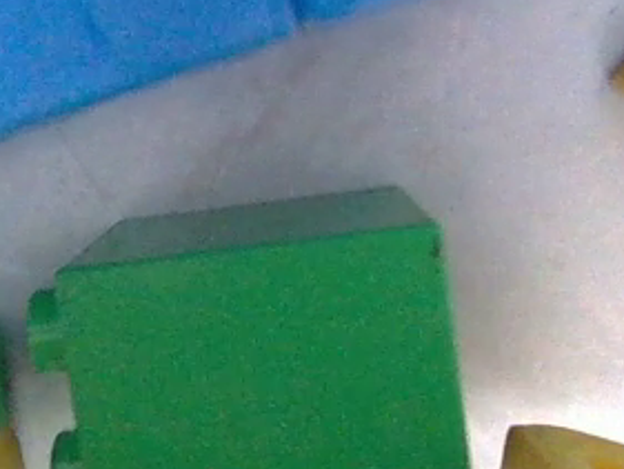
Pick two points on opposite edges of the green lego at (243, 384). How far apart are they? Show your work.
True size ≈ 3.8 cm
Edge pixels: (73, 405), (457, 358)
Apparent size = √((457 - 73)² + (405 - 358)²) = 387 px
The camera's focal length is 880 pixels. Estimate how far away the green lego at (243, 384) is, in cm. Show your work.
Distance = focal length · true size / apparent size = 880 · 3.8 / 387 = 8.6 cm
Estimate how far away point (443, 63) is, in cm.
11.3
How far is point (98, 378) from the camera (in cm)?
8.6
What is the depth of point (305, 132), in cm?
11.4
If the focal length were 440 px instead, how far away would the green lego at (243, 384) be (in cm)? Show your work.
Distance = focal length · true size / apparent size = 440 · 3.8 / 387 = 4.3 cm
